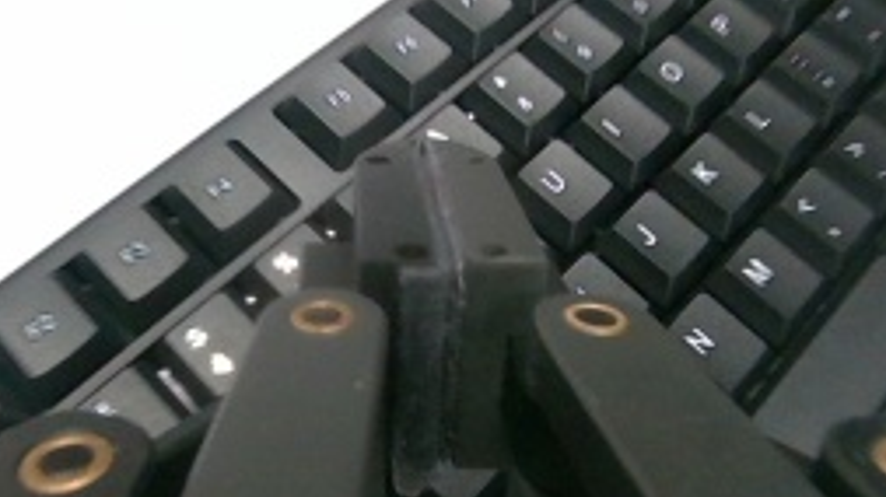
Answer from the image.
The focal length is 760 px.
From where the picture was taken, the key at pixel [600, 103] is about 14.7 centimeters away.
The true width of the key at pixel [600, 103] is 1.4 centimeters.
